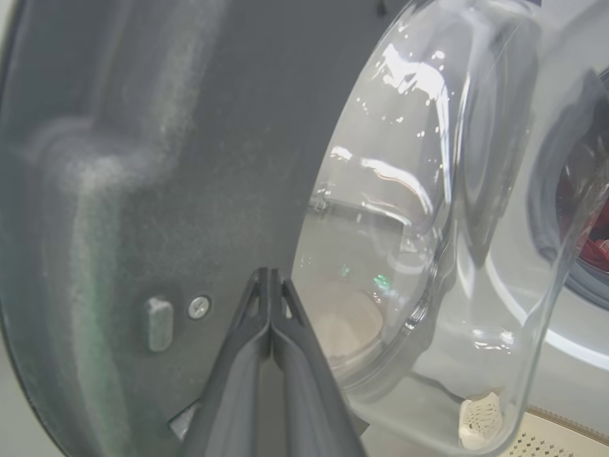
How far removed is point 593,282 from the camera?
401 mm

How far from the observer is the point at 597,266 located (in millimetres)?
398

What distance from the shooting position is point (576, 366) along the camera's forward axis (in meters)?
0.431

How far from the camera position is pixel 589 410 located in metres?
0.444

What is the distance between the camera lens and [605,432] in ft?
1.414

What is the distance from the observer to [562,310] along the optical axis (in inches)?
16.92

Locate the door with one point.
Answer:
[145,191]

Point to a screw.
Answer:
(197, 307)
